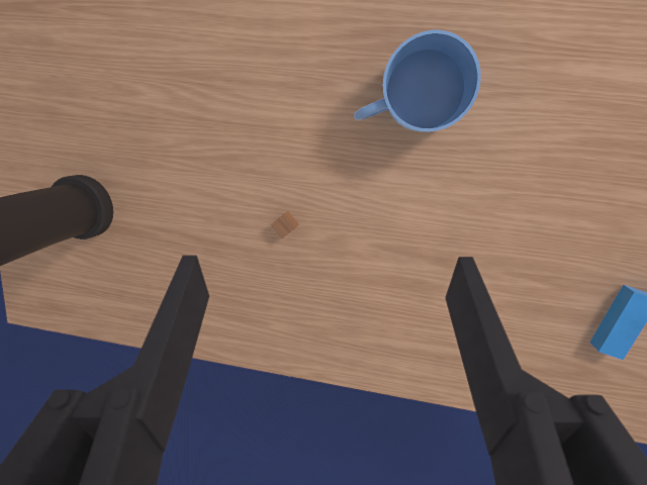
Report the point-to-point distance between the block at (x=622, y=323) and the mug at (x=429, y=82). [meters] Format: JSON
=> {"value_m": 0.360}
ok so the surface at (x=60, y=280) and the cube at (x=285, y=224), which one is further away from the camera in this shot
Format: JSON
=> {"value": "surface at (x=60, y=280)"}
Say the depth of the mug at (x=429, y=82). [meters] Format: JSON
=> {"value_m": 0.451}
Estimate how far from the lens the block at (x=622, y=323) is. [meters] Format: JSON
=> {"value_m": 0.466}
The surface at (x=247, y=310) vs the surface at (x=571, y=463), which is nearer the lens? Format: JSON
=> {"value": "surface at (x=571, y=463)"}
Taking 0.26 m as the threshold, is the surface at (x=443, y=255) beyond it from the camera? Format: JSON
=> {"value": true}
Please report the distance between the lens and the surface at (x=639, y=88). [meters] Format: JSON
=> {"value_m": 0.422}
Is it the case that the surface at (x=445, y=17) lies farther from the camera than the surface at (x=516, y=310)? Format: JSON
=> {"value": false}
